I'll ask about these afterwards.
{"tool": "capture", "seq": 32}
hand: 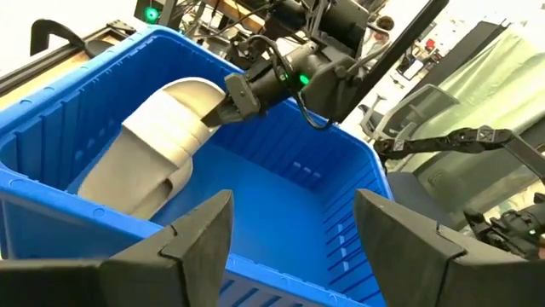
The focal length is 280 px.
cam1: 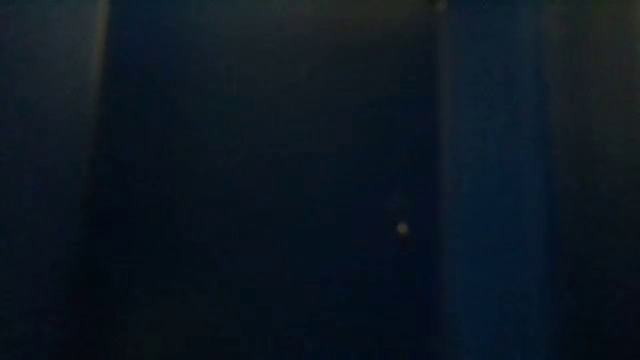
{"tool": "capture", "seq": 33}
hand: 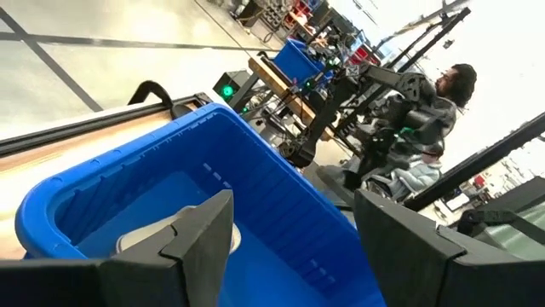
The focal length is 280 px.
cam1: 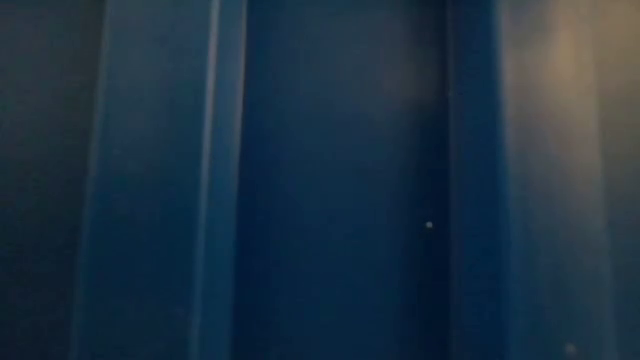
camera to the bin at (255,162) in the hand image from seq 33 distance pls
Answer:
2.2 ft.
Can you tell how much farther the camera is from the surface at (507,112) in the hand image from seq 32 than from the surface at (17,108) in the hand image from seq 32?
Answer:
6.3 ft.
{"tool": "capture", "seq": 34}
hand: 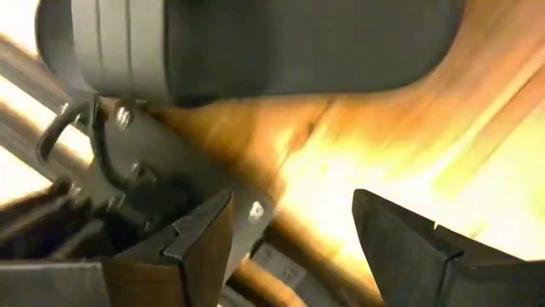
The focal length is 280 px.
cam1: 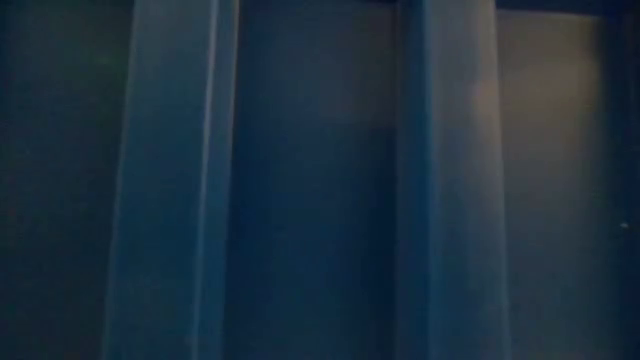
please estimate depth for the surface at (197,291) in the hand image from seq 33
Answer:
0.2 ft.
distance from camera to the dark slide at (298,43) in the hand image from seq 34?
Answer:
0.5 ft.
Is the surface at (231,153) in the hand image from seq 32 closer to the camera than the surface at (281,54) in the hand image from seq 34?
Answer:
No.
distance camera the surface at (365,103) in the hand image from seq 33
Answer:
2.8 ft.
